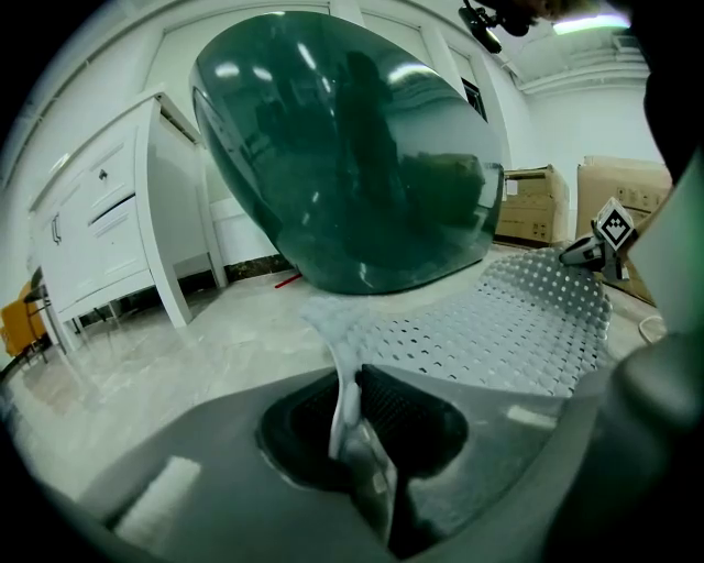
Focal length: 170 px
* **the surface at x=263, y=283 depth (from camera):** 66.4 cm
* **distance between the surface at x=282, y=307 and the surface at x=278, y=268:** 42.1 cm
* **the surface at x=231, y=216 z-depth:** 67.2 cm
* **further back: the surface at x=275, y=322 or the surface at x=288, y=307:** the surface at x=288, y=307
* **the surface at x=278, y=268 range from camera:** 78.7 cm
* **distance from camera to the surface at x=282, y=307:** 43.0 cm
